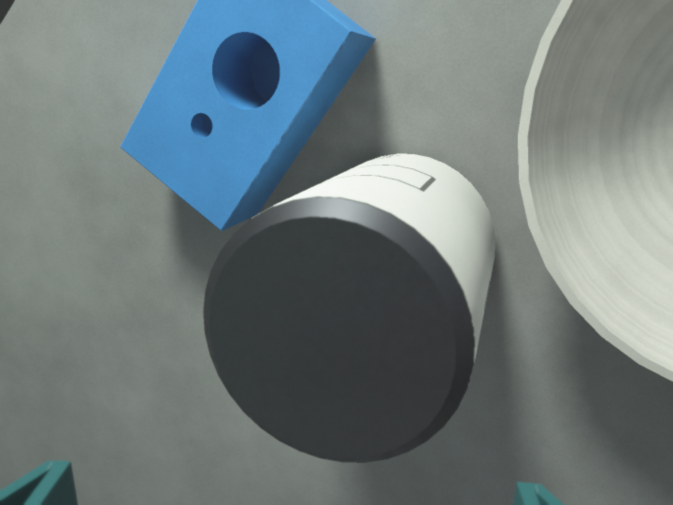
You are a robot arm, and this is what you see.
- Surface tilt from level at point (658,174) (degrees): 4
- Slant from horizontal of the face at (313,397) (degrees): 0
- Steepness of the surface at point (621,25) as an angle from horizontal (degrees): 43
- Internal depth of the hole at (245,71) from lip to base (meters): 0.03
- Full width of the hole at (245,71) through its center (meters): 0.03
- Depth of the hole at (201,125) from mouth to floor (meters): 0.01
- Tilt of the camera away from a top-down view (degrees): 23
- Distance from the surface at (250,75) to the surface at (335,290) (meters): 0.14
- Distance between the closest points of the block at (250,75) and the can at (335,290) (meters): 0.02
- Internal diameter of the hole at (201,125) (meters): 0.01
